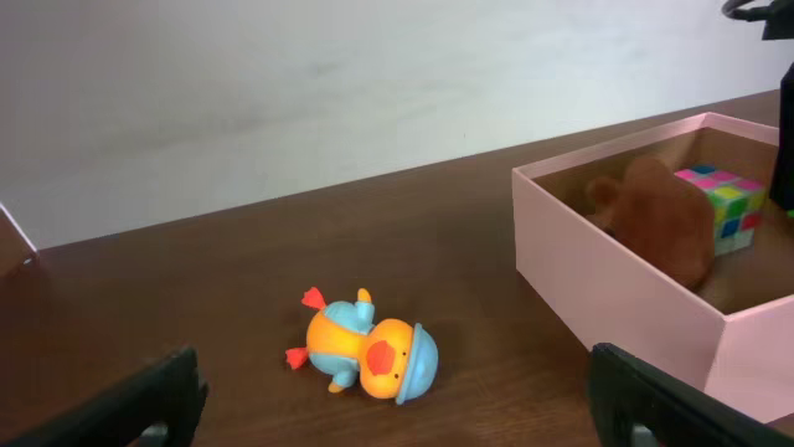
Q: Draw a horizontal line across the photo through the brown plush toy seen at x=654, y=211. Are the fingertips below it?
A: Yes.
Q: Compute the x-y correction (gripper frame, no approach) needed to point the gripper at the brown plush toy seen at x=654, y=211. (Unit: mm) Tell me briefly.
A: Move the gripper 179 mm right and 43 mm down.
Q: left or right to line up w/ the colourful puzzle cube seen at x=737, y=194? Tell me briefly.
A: I'd say right.
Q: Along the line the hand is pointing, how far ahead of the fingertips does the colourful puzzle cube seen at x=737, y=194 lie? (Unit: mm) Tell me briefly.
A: I'd say 215 mm.
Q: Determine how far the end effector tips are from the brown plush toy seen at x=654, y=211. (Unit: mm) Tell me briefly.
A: About 261 mm from the brown plush toy seen at x=654, y=211.
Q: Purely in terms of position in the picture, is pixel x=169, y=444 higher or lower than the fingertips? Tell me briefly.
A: In the picture, pixel x=169, y=444 appears lower than the fingertips.
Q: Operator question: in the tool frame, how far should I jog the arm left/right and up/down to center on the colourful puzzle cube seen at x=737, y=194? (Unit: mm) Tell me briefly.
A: You'd move 261 mm right and 42 mm down.
